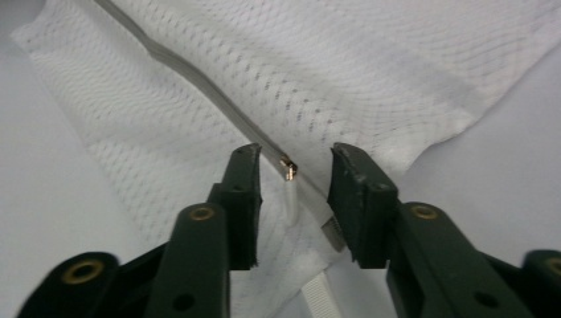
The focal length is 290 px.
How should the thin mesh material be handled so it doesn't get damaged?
Gently, without snagging or tugging it.
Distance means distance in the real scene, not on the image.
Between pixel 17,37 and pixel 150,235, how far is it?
22.5 cm
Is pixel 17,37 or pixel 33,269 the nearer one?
pixel 33,269
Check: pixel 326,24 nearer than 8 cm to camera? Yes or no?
no
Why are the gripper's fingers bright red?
They aren't red; they're black.
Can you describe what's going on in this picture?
Two black gripper fingers reach in from the bottom of the view, over a piece of white mesh fabric with a grey zipper running diagonally across it. A small gold-coloured zipper slider sits between the fingertips. Everything rests on a plain, pale surface.
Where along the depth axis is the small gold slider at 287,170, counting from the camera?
12.0 cm
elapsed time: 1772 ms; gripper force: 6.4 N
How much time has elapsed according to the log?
1772 ms
